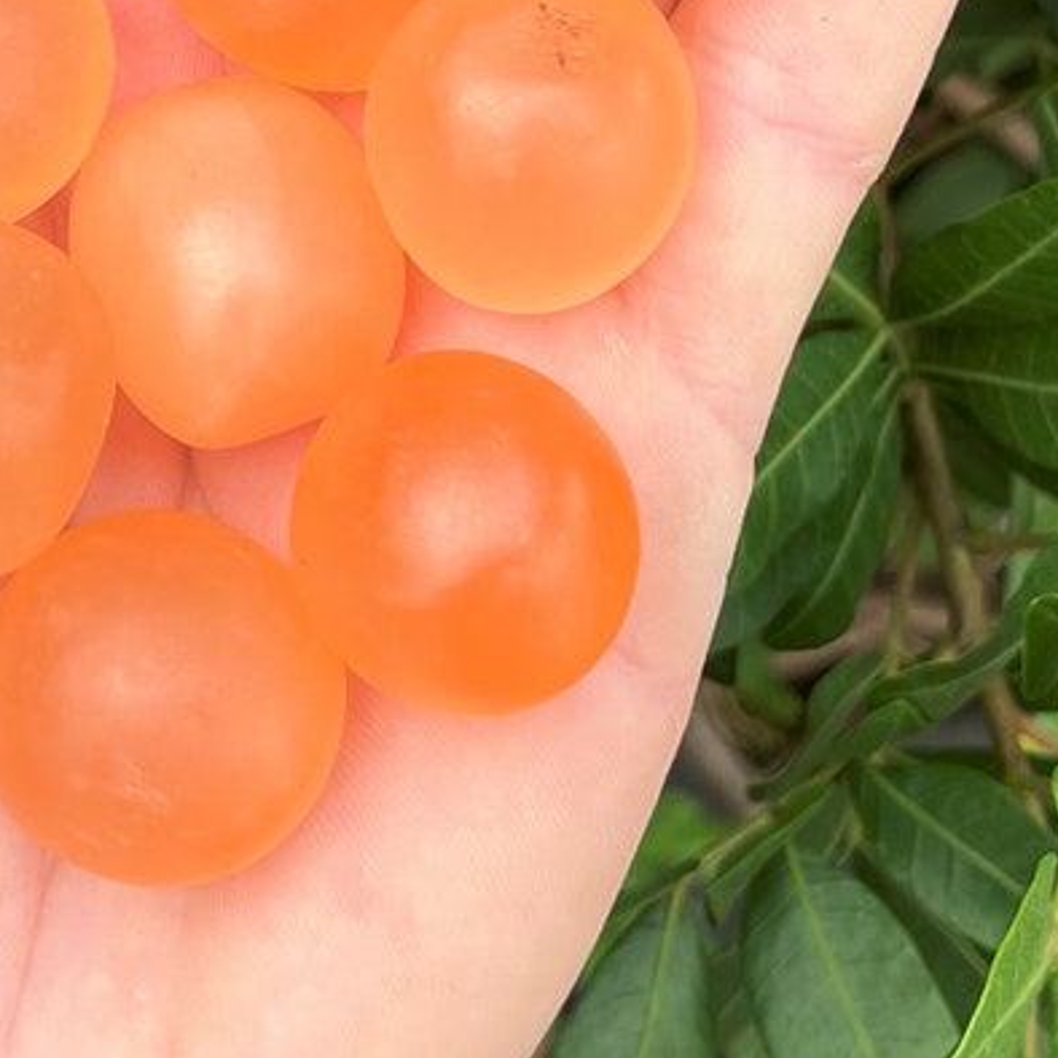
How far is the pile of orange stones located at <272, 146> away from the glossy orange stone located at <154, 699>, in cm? Estimated: 4.8 cm.
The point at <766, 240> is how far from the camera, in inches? About 9.7 in from the camera.
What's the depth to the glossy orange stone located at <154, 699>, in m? 0.222 m from the camera.
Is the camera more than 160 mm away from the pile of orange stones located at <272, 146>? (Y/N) Y.
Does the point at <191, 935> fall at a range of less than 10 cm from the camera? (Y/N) N.
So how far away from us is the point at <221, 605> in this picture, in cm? Maybe 23.0 cm.
